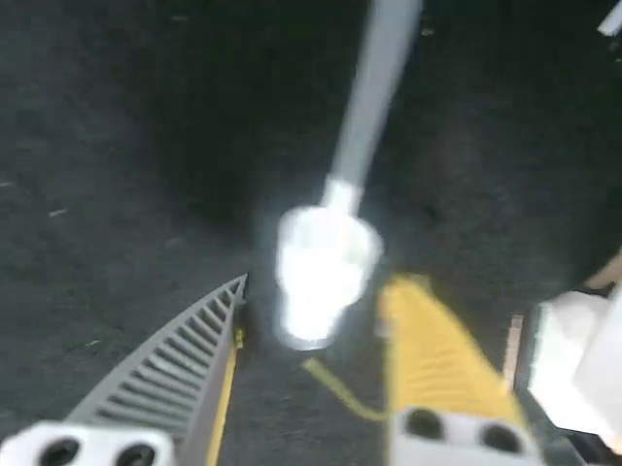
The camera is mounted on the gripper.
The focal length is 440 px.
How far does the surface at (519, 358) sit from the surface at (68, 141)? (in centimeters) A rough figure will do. 17 cm
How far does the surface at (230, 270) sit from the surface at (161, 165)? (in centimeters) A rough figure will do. 4 cm
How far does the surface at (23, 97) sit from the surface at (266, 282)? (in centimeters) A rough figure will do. 9 cm
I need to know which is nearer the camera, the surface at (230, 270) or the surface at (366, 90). the surface at (366, 90)
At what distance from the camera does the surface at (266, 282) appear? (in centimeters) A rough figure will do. 15 cm
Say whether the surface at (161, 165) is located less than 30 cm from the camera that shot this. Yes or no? yes
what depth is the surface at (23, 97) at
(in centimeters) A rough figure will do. 12 cm
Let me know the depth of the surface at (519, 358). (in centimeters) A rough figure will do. 17 cm
